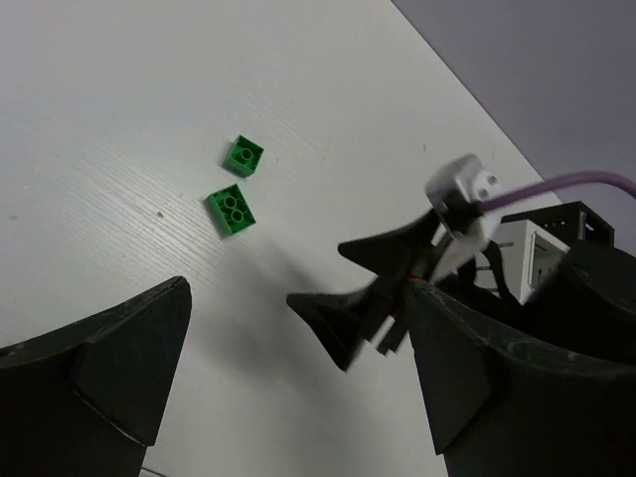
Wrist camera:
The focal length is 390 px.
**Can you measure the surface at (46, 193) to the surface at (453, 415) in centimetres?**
about 37.9 cm

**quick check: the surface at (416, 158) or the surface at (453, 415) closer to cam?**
the surface at (453, 415)

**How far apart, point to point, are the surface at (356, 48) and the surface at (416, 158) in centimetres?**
about 18.3 cm

